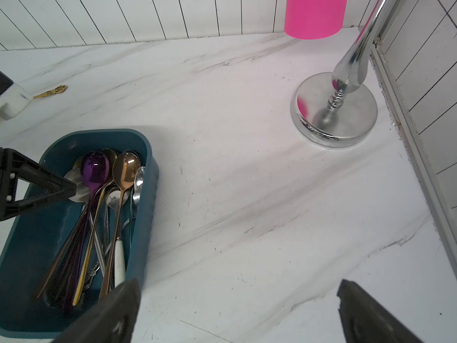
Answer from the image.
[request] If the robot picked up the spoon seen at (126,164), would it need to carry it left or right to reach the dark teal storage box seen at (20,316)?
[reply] Left.
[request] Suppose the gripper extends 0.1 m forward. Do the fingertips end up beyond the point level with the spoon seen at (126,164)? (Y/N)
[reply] N.
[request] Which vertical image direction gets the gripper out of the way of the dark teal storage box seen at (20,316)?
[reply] Up.
